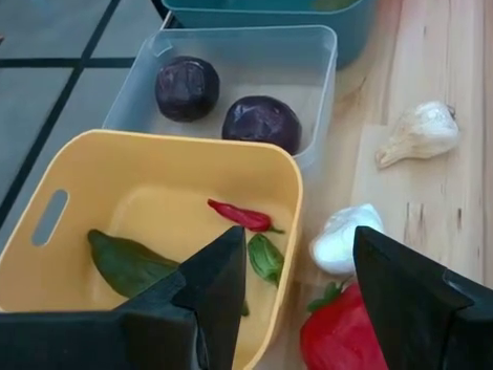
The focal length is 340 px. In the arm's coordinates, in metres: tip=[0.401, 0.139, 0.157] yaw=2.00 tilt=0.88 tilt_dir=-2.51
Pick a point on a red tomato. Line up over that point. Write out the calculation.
Red tomato: pixel (344, 332)
Where the gripper would land: (329, 303)
Offset right in the picture ≈ 0.008 m
Offset up in the picture ≈ -0.017 m
Picture right, in the arm's axes = (cos(yaw), sin(yaw)) = (cos(2.00), sin(2.00)) = (-0.416, 0.909)
Picture up, in the arm's axes = (-sin(yaw), cos(yaw)) = (-0.909, -0.416)
Move = offset right × picture right + offset up × picture up = 0.008 × (-0.416, 0.909) + (-0.017) × (-0.909, -0.416) = (0.012, 0.014) m
Target = tip + move = (0.401, 0.139) + (0.012, 0.014) = (0.413, 0.153) m
Distance to move = √(0.012² + 0.014²) = 0.018 m
Lined up to begin with (within 0.02 m)? 0.018 < 0.02, so yes
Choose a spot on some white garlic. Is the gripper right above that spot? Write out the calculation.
White garlic: pixel (344, 239)
Where the gripper would land: (329, 303)
Offset right in the picture ≈ 0.013 m
Offset up in the picture ≈ 0.038 m
Picture right, in the arm's axes = (cos(yaw), sin(yaw)) = (cos(2.00), sin(2.00)) = (-0.416, 0.909)
Picture up, in the arm's axes = (-sin(yaw), cos(yaw)) = (-0.909, -0.416)
Move = offset right × picture right + offset up × picture up = 0.013 × (-0.416, 0.909) + 0.038 × (-0.909, -0.416) = (-0.040, -0.004) m
Target = tip + move = (0.401, 0.139) + (-0.040, -0.004) = (0.361, 0.135) m
Distance to move = √((-0.040)² + (-0.004)²) = 0.040 m
Lined up (within 0.02 m)? 0.040 ≥ 0.02, so no
